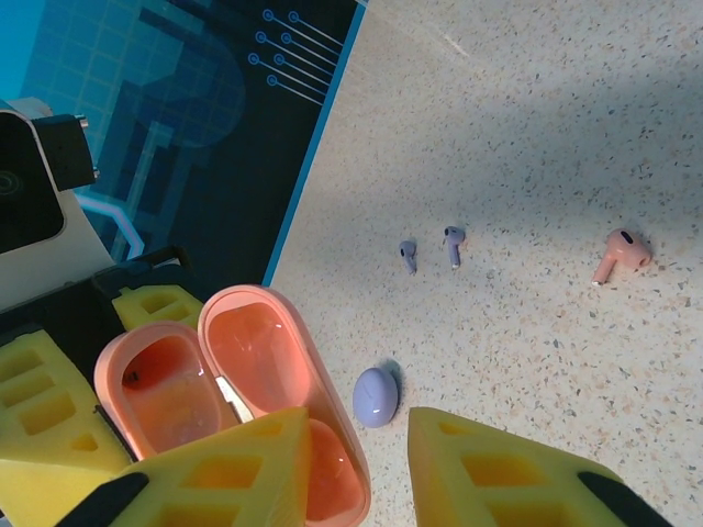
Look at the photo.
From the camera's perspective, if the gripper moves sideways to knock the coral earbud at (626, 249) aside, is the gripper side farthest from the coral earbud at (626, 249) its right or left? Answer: Left
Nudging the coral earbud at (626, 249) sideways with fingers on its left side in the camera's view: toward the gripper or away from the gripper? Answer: Away from the gripper
